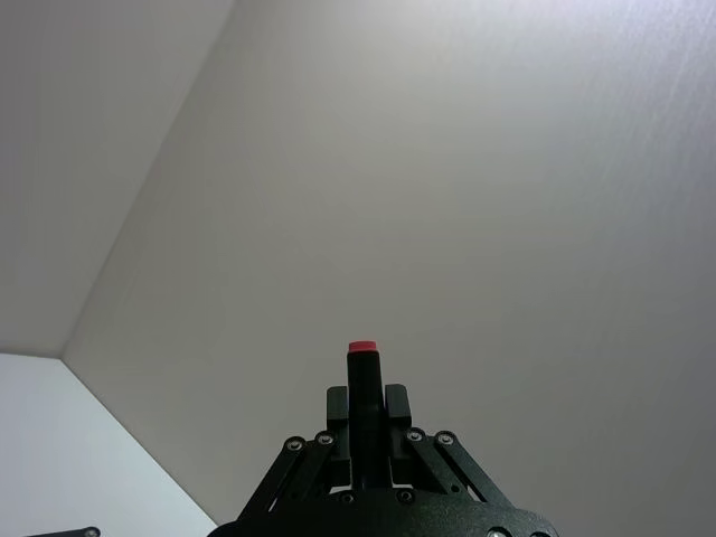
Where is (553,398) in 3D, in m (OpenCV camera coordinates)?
(0.176, 0.115, 0.389)

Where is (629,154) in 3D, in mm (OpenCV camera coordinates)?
(255, -106, 405)

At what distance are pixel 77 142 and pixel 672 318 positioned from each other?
77.0cm

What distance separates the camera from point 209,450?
0.561 metres

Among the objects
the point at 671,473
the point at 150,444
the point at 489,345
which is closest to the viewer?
the point at 671,473

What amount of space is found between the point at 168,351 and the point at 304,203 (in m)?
0.298

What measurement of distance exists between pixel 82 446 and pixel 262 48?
2.062ft

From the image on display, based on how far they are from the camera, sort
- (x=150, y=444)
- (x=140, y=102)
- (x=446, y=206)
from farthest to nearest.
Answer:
(x=140, y=102), (x=150, y=444), (x=446, y=206)

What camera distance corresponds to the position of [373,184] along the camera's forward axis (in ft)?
1.775

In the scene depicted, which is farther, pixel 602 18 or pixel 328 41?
pixel 328 41

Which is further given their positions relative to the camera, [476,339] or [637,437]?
[476,339]

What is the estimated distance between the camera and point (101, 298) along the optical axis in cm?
75.7

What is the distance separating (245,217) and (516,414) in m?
0.434

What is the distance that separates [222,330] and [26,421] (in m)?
0.250

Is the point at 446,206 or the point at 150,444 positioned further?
the point at 150,444

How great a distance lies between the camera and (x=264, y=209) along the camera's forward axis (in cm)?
61.6

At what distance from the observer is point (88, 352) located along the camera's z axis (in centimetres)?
73.6

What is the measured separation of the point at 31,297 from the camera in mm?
676

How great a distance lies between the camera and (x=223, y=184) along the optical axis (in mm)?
673

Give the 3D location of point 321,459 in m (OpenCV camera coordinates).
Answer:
(-0.010, 0.058, 0.134)

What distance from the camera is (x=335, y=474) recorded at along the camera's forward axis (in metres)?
0.139

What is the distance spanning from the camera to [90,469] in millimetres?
498

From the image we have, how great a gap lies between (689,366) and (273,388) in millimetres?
418
